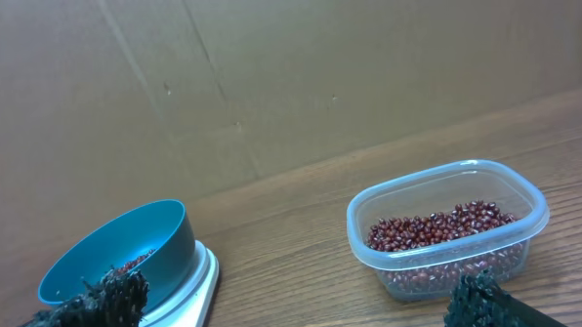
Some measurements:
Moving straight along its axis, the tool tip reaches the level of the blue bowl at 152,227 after 296 mm.
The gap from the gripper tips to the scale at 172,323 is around 303 mm.
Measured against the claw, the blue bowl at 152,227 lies left.
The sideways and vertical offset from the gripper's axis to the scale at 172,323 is 138 mm left and 213 mm down.
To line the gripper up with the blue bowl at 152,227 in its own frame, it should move 208 mm left and 180 mm down.
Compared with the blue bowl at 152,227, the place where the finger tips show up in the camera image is lower.
